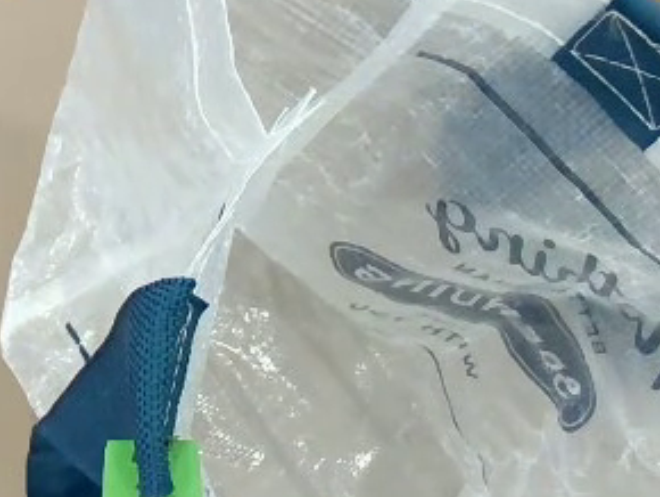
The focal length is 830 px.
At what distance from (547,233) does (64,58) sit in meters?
0.292

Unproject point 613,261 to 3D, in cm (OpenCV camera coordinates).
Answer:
(10.0, 0.4, 27.9)

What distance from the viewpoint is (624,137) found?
0.762 ft

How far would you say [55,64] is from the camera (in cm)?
43.8

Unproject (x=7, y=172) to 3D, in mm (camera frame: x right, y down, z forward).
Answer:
(-172, -42, 418)

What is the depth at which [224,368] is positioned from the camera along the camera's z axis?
0.424 m

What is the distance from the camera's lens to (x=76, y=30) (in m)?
0.446

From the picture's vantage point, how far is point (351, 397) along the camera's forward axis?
1.458 feet

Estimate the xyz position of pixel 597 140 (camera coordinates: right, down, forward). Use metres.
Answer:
(0.080, -0.032, 0.237)

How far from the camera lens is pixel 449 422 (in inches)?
17.67

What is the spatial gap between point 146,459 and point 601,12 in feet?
0.517

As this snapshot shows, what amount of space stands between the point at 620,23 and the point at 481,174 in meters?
0.083

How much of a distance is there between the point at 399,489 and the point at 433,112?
25.5 cm

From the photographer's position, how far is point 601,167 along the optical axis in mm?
246

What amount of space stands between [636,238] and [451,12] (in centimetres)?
10.1

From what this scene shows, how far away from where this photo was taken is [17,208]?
416 millimetres

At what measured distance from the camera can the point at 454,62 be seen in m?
0.235

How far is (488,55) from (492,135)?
0.034 meters
